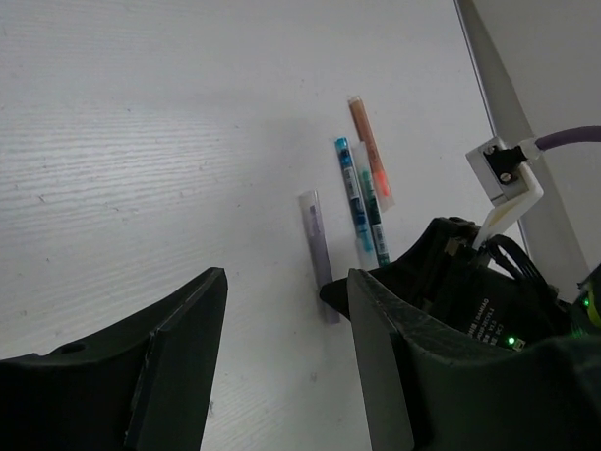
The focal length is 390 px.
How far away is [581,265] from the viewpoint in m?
0.636

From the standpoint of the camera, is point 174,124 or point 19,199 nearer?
point 19,199

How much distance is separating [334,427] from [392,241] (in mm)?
187

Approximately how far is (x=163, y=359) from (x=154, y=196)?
19.1 cm

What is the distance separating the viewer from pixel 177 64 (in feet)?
0.928

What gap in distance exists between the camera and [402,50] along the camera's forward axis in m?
0.482

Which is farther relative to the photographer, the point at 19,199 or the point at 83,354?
the point at 19,199

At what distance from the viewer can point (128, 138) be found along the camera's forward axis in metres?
0.251

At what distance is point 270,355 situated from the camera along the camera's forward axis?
28.6 centimetres

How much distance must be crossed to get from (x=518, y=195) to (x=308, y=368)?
0.197m

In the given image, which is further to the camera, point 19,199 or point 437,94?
point 437,94

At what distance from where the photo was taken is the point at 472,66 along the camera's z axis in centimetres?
60.6

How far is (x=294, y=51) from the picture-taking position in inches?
14.23

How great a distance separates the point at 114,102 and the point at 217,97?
0.255 feet

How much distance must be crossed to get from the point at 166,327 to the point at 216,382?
191 mm

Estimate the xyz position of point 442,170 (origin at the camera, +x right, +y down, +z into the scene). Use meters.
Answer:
(0.180, -0.069, 0.489)

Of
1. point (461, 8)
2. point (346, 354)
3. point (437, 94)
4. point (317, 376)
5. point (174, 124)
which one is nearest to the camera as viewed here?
point (174, 124)

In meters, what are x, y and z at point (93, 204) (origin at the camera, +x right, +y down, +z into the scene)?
(-0.124, -0.013, 0.231)

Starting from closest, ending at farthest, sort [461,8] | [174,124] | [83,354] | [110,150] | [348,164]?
[83,354] → [110,150] → [174,124] → [348,164] → [461,8]

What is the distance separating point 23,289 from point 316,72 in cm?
29.9

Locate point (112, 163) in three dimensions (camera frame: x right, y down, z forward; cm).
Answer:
(-11.8, -3.9, 24.2)

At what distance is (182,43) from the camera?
28.9cm

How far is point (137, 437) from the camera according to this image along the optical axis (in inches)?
2.74
